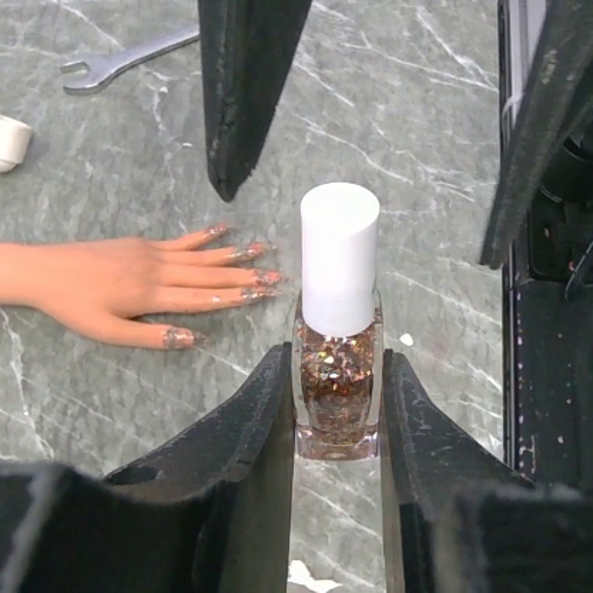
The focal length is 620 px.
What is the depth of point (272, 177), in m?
0.53
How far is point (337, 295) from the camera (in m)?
0.13
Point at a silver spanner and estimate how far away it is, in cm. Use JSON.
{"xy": [106, 66], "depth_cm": 57.9}
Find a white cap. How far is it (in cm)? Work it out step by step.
Location: (339, 205)
Edge pixels: (340, 183), (340, 335)
Apparent size = 335 - 183 = 152 px
True size ≈ 3.2 cm
Distance from the camera = focal length · true size / apparent size = 620 · 3.2 / 152 = 13.1 cm
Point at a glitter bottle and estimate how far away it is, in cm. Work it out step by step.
Location: (335, 324)
Edge pixels: (294, 321), (381, 321)
Apparent size = 381 - 294 = 87 px
True size ≈ 1.9 cm
Distance from the camera = focal length · true size / apparent size = 620 · 1.9 / 87 = 13.5 cm
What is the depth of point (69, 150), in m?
0.53
